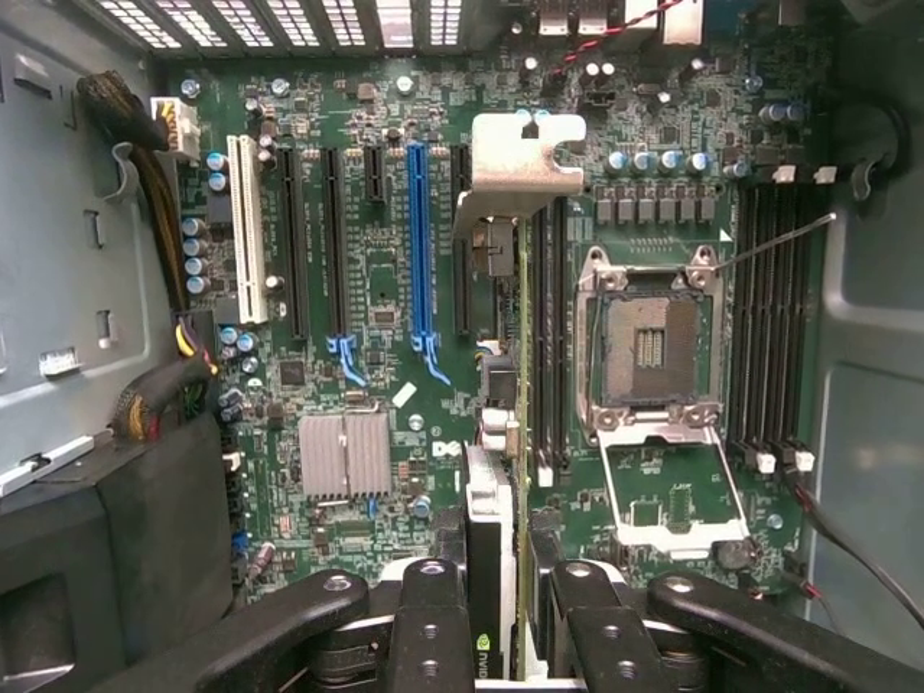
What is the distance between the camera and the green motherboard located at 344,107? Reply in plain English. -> The green motherboard located at 344,107 is at a depth of 27.0 cm.
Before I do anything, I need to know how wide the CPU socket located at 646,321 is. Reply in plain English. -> The breadth of the CPU socket located at 646,321 is about 7.8 cm.
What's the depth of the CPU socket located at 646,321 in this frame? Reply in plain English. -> Seen from the camera, the CPU socket located at 646,321 lies at a depth of 28.9 cm.
